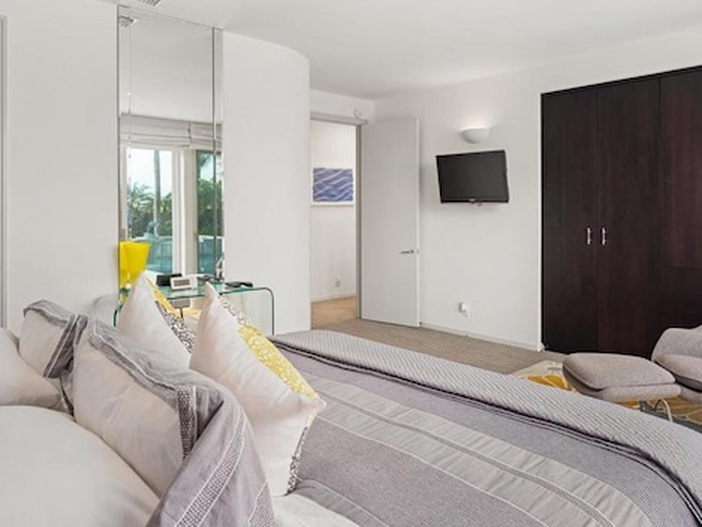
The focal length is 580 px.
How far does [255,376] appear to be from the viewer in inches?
50.1

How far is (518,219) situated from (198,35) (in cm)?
327

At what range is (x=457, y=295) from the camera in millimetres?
6143

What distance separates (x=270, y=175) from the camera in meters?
4.72

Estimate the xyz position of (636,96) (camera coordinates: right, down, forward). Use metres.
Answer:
(2.31, -1.35, 4.60)

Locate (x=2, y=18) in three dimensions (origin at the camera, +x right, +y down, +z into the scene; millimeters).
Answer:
(-1998, -1403, 3374)

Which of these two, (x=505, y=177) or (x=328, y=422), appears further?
(x=505, y=177)

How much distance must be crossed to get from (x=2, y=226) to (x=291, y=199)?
2.16 meters

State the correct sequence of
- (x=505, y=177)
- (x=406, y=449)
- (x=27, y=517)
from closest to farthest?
1. (x=27, y=517)
2. (x=406, y=449)
3. (x=505, y=177)

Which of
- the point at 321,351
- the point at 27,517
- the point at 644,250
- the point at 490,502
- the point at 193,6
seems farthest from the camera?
the point at 644,250

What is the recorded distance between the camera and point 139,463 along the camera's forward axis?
1.00 m

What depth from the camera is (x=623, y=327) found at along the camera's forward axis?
477cm

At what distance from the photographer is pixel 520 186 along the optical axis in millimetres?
5508

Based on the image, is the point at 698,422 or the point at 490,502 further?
the point at 698,422

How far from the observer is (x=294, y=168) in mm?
4926

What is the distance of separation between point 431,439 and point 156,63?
3499 millimetres

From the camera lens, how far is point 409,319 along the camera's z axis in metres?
6.52

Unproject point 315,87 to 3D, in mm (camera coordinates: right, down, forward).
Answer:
(-379, -1873, 6166)

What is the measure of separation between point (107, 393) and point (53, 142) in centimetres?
289

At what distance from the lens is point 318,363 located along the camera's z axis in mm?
2346

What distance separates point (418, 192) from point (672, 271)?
2768 millimetres

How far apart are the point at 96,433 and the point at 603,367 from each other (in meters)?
2.71

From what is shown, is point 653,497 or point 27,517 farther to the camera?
point 653,497
